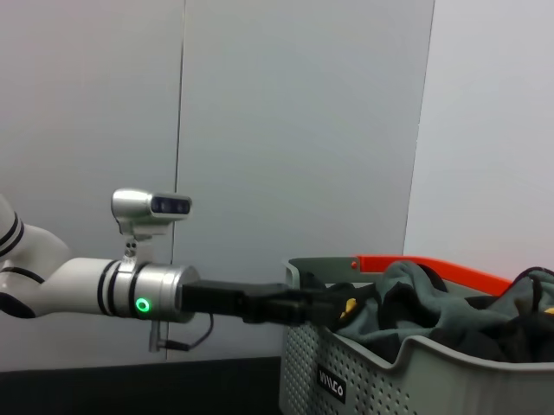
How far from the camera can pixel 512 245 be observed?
27.43 inches

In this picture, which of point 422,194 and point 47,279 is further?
point 422,194

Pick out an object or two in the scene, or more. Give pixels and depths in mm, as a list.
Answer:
- orange-red strip [432,263]: 776 mm
- box [363,380]: 476 mm

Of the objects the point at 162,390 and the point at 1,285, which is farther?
the point at 162,390

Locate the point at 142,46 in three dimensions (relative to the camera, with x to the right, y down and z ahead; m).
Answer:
(-0.193, -0.224, 0.726)

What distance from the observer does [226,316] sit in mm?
818

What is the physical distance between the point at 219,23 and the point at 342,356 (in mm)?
502

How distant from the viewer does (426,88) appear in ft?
2.906

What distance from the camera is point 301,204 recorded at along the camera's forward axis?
84.2cm

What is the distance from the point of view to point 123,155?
73.7cm

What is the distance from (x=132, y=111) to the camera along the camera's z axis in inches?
28.84

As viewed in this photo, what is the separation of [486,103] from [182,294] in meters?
0.531

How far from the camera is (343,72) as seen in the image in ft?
2.743

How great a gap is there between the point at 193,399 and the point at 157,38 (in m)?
0.497

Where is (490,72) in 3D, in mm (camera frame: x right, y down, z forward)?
(297, -196, 757)

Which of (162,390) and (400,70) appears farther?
(400,70)

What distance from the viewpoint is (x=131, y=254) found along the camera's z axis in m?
0.491

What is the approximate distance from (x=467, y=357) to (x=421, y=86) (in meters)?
0.610
